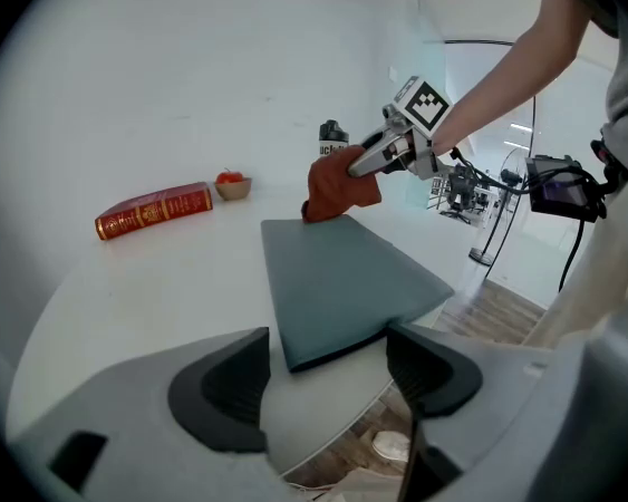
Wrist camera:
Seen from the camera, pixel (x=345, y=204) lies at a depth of 0.290 m.
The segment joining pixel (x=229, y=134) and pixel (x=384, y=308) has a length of 0.604 m.
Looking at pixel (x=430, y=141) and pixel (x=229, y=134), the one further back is pixel (x=229, y=134).
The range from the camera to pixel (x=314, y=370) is 0.093 m.
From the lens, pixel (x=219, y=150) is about 0.439 m away.
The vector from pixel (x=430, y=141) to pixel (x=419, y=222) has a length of 0.189 m.
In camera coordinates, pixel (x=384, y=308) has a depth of 0.117 m.
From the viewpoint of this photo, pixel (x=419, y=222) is 0.332 m away.
